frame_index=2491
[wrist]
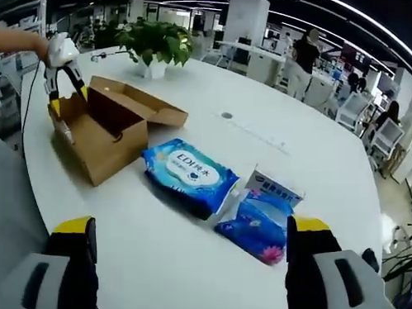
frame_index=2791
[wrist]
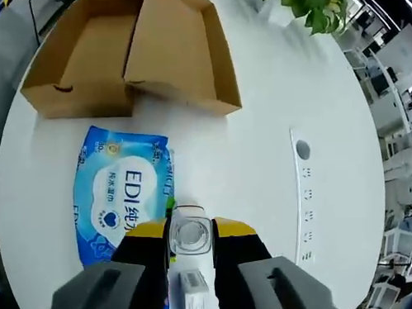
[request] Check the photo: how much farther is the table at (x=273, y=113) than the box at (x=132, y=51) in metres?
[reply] 0.142
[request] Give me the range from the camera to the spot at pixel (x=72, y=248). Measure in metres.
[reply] 0.166
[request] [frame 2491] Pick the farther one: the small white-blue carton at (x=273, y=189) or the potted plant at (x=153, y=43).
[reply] potted plant
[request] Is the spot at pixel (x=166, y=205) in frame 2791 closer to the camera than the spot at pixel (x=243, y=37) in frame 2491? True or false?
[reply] True.
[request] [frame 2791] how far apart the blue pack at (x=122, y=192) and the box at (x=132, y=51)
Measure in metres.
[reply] 0.162
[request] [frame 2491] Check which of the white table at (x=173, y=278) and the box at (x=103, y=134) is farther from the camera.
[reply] box
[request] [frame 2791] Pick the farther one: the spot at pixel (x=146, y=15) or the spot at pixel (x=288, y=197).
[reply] spot at pixel (x=288, y=197)
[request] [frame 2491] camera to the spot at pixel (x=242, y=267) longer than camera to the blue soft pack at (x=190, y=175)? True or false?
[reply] False.
